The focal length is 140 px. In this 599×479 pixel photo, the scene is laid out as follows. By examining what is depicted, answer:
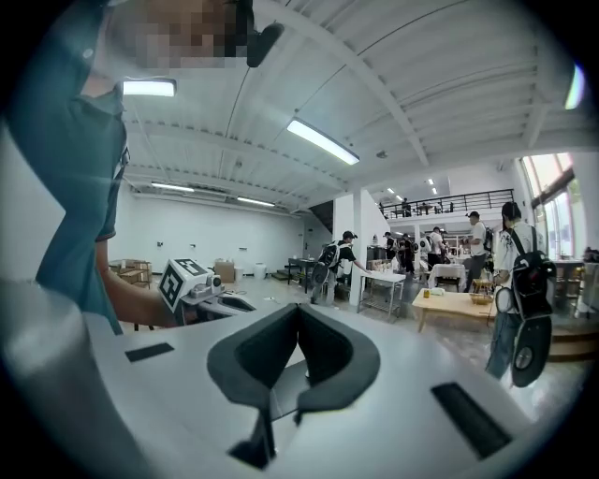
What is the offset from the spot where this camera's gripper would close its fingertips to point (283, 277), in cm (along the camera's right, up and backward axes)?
(-63.9, -135.9, -477.1)

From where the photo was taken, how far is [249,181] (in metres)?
3.486

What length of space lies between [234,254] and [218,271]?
97.9 cm

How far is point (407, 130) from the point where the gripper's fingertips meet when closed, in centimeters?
220.5

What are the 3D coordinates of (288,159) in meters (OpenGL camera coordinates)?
(-0.237, 1.484, -2.459)

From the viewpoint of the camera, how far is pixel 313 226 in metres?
5.240

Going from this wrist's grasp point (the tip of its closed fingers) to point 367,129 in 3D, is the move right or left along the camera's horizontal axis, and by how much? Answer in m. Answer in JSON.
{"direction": "right", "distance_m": 0.925}

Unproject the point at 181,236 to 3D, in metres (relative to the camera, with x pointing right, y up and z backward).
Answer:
(-3.919, 0.051, -3.776)

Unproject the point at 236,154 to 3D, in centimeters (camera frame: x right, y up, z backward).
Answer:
(-122.5, 156.7, -229.4)

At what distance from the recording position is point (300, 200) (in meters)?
4.697

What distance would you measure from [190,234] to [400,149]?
583.5 centimetres

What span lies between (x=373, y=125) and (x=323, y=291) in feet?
11.816

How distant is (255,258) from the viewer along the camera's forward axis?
195.49 inches

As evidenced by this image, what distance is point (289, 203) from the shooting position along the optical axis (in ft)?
15.442

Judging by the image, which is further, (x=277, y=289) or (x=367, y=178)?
(x=277, y=289)

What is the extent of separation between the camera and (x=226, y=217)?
446.4 cm

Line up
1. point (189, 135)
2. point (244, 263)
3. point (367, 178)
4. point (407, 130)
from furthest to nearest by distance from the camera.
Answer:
point (244, 263) > point (367, 178) > point (189, 135) > point (407, 130)

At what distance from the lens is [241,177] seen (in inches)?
125.83

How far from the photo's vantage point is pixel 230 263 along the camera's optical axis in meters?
3.982

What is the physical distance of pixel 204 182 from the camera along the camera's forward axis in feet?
9.951

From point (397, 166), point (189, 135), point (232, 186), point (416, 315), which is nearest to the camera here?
point (189, 135)

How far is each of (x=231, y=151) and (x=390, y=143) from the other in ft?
8.295

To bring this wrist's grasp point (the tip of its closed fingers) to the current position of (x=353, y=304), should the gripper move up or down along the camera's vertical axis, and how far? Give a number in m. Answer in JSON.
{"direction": "down", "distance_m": 1.411}

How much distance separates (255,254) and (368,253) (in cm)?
373.8

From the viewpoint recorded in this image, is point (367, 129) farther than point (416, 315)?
No

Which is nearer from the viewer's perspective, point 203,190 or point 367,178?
point 367,178

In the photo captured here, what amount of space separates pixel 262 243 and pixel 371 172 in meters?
4.079
